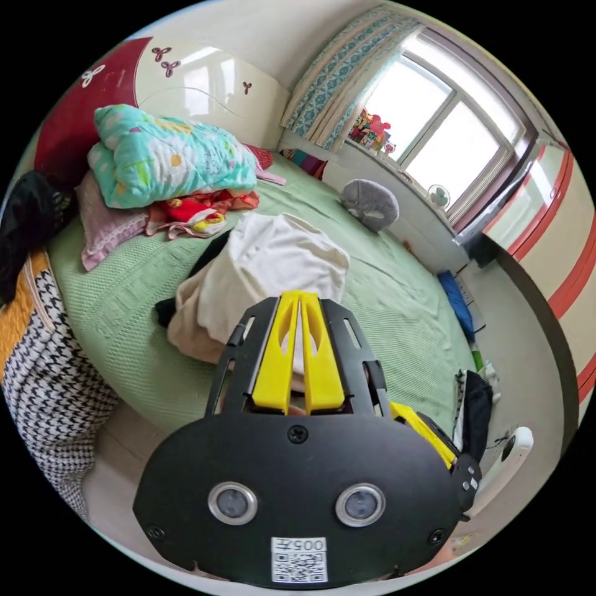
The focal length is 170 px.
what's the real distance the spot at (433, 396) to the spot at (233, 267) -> 70.2cm
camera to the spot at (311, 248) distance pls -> 36.7cm
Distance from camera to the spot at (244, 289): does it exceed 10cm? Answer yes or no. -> Yes
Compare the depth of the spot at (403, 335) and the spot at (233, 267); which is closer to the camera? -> The spot at (233, 267)
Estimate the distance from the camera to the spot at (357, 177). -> 129.0cm
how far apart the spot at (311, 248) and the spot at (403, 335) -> 45.9cm
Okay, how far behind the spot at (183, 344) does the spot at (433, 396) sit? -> 25.7cm
